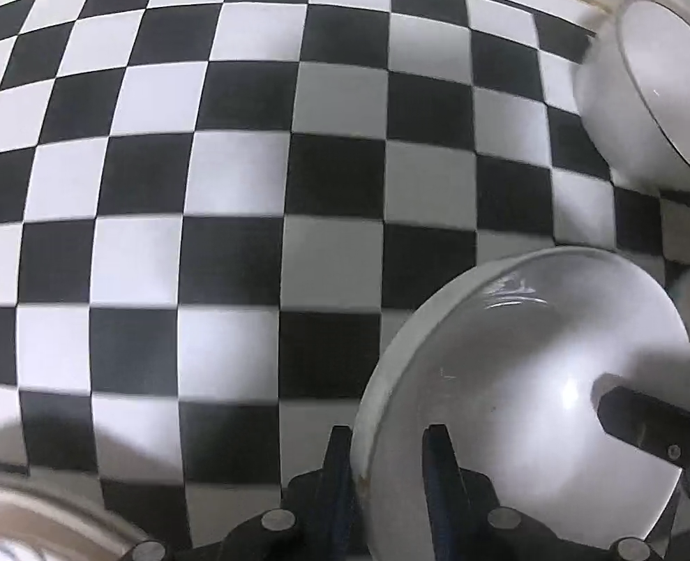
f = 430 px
Report the depth value at the surface at [363, 454]. (in inches) Leave out the unit.
4.0
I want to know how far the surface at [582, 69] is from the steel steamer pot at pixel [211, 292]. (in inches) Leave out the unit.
Can't see any steel steamer pot.
Find a plain white bowl. Give the pixel, then the depth in inches.
[509, 381], 5.8 inches
